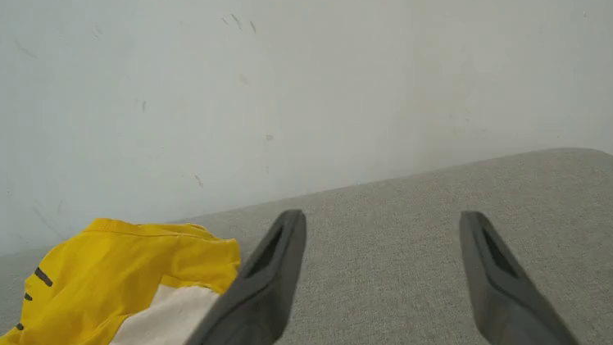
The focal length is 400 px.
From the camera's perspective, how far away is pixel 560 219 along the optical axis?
329mm

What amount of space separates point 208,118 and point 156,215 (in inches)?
7.52

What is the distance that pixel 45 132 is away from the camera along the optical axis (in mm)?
634

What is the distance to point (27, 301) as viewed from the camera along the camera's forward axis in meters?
0.312

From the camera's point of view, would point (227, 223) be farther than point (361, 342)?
Yes

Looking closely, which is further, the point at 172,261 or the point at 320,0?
the point at 320,0

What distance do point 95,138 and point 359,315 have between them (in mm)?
500

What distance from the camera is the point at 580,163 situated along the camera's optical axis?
415 millimetres

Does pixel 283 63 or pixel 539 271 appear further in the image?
pixel 283 63

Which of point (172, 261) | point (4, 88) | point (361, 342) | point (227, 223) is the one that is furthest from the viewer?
point (4, 88)

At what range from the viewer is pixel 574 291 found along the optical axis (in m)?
0.256

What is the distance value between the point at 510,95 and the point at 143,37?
0.499 m

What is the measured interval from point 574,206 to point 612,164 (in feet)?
0.399

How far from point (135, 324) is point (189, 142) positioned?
14.89 inches

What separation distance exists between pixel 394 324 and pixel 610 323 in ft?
0.464

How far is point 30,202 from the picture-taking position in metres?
0.694

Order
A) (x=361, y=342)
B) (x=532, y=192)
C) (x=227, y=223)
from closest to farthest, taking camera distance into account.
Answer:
(x=361, y=342) → (x=532, y=192) → (x=227, y=223)

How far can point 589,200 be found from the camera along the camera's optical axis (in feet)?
1.133

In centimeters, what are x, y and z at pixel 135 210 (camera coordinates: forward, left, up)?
(68.5, 26.2, -5.9)

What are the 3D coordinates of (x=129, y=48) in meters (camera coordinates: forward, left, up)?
(0.566, 0.226, 0.160)

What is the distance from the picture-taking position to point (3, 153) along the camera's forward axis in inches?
25.86

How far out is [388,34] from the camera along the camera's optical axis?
20.51 inches

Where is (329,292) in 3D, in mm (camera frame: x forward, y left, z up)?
(319, -18, -94)
